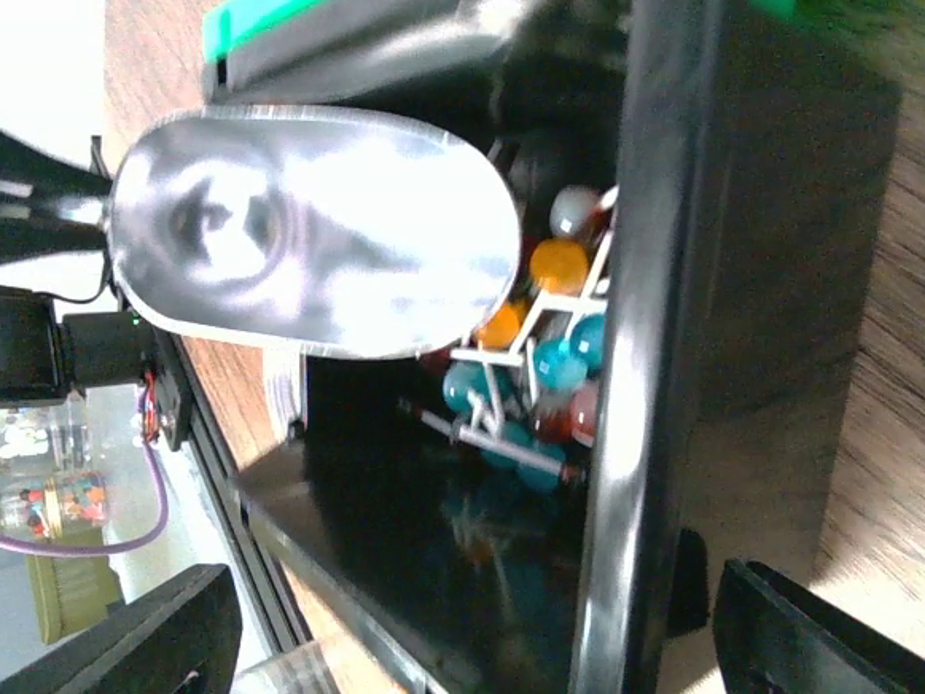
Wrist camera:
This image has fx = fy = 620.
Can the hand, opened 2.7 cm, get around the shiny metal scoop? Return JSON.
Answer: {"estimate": false}
